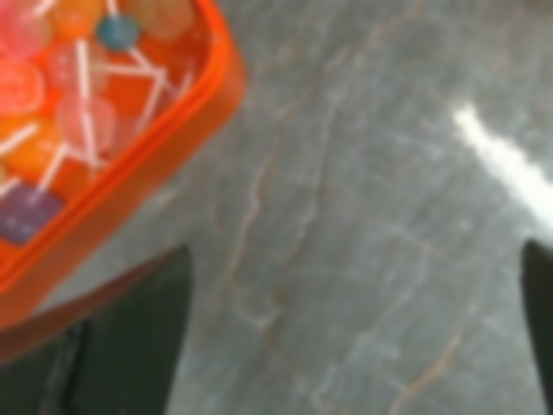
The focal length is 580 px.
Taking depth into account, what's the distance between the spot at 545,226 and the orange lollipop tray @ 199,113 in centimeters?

roughly 14.3 centimeters

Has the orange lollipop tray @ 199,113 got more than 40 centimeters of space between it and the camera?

nope

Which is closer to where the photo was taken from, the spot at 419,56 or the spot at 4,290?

the spot at 4,290

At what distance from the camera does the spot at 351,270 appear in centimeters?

roughly 22.7 centimeters

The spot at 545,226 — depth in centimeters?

roughly 22.2 centimeters

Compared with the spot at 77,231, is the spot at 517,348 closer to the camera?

nope

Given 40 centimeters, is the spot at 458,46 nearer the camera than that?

yep

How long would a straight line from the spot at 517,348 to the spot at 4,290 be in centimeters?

roughly 18.6 centimeters

